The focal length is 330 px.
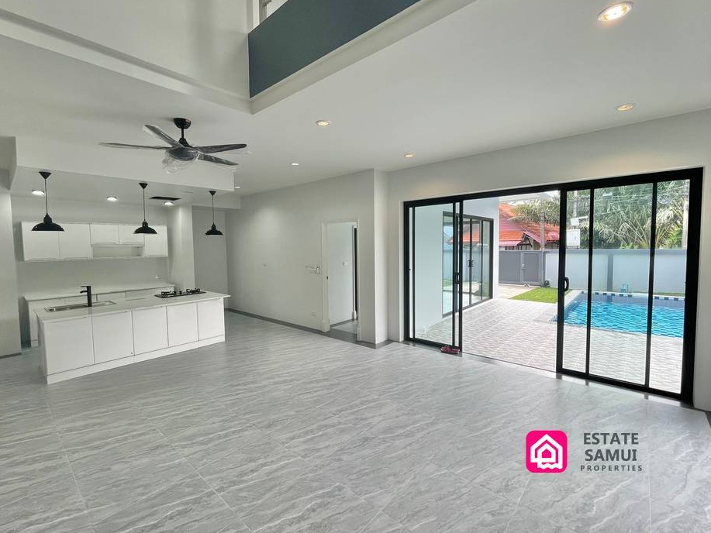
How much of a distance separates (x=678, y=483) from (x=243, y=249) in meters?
7.62

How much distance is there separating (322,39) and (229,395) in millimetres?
3489

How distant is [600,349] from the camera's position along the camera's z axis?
403 centimetres

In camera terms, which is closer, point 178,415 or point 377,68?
point 377,68

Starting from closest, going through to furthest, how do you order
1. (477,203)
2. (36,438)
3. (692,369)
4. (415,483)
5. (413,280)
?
(415,483) → (36,438) → (692,369) → (413,280) → (477,203)

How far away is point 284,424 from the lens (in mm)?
3036

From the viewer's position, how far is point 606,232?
3864 mm

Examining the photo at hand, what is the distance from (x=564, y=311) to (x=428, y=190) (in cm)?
241

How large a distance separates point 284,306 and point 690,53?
253 inches

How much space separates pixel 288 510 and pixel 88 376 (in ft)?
12.1

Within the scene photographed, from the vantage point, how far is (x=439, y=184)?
16.3ft

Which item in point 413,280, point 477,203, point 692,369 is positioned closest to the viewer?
point 692,369

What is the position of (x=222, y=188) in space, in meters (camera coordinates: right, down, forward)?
(-2.09, -1.22, 5.11)

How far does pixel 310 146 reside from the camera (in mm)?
3955

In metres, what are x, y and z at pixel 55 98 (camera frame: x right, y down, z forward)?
(-2.41, -1.35, 2.56)

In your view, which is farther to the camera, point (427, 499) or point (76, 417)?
point (76, 417)

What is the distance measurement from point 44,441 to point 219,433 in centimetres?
144

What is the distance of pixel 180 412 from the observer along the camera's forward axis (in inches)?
128

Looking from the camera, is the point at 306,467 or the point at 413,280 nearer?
the point at 306,467

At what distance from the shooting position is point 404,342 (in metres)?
5.57

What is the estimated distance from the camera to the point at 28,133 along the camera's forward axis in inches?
131

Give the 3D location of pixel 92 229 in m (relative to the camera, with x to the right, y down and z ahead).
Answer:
(-5.10, -0.72, 6.24)

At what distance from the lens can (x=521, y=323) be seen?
674 centimetres
